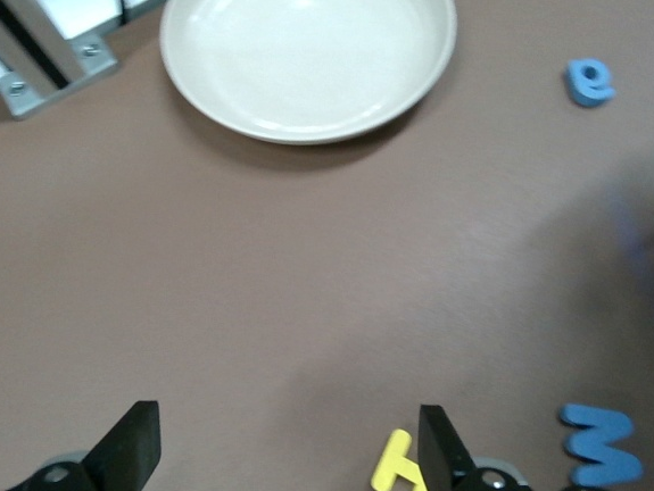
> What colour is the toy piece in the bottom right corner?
Blue
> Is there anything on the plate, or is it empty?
It's empty
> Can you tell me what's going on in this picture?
A white dish and a few colourful toy characters sit on a plain brownish surface, with two dark gripper fingers poking in at the bottom.
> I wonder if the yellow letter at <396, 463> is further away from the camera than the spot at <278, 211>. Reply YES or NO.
NO
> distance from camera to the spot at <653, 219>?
Depth: 26.9 centimeters.
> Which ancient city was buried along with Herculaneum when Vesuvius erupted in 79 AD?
Pompeii
